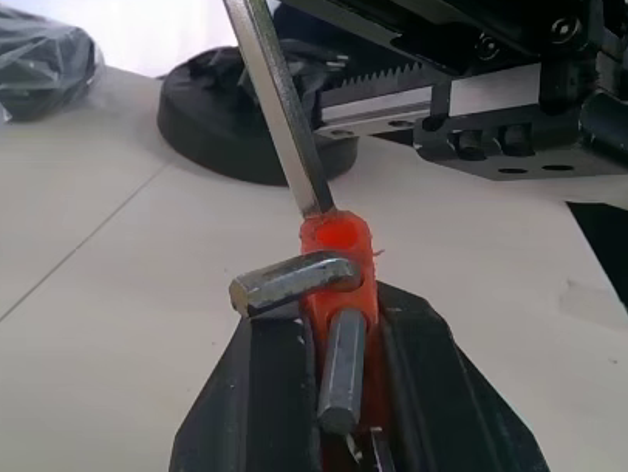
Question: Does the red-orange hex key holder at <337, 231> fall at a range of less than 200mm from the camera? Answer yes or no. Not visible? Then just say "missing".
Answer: yes

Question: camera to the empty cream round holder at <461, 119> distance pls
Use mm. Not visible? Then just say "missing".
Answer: missing

